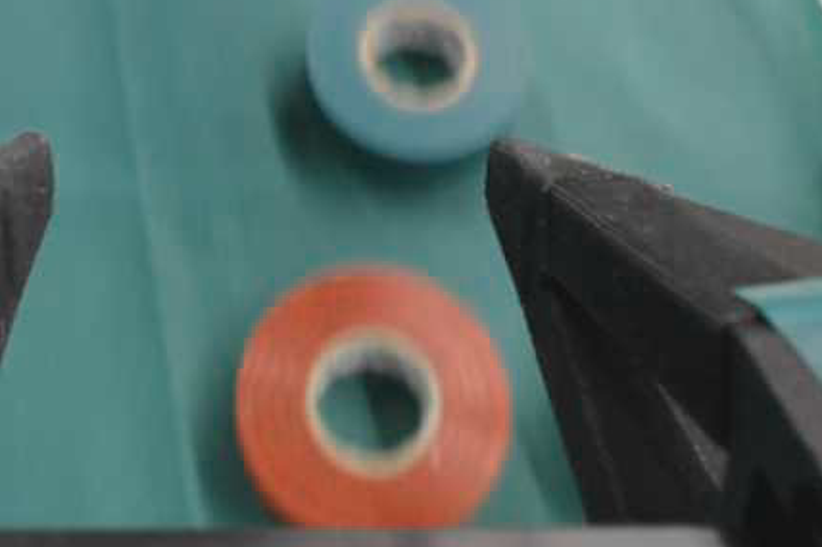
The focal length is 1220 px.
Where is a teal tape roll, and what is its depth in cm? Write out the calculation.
Location: (417, 64)
Edges: (310, 69), (525, 69)
Apparent span = 525 − 310 = 215 px
Actual span ≈ 6.8 cm
Depth = focal length × actual span ÷ apparent span = 1220 × 6.8 ÷ 215 = 38.6 cm
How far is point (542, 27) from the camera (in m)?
0.41
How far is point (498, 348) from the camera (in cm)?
35.7
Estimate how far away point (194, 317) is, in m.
0.36
